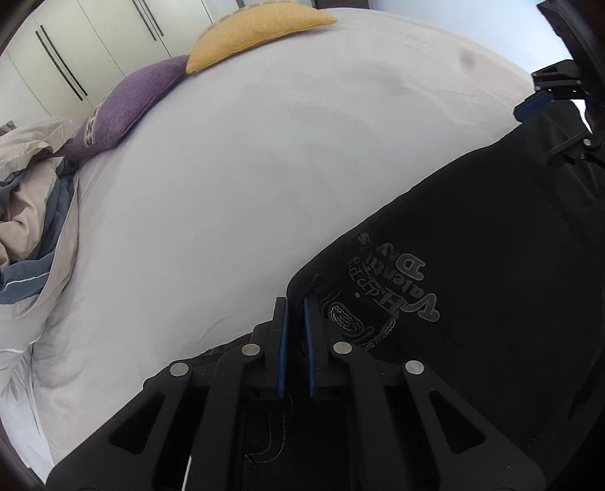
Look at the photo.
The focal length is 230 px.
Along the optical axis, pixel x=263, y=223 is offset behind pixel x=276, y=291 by 27 millimeters.
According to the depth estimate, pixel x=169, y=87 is 453 millimeters from the camera.
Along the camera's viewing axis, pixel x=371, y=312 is 141 millimeters out.
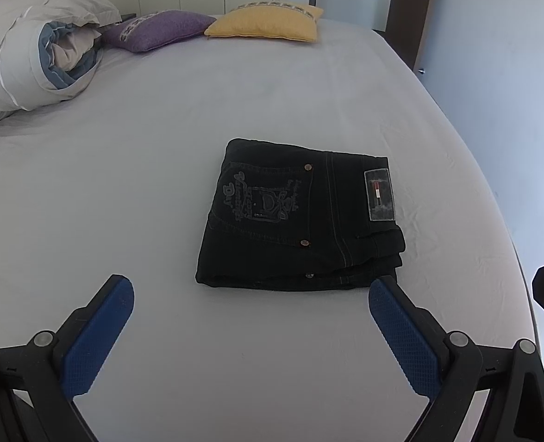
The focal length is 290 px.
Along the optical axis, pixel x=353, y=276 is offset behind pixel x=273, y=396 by 81 millimeters.
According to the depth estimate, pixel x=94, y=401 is 269 millimeters from the camera.
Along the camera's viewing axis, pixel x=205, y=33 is 1087 millimeters out.
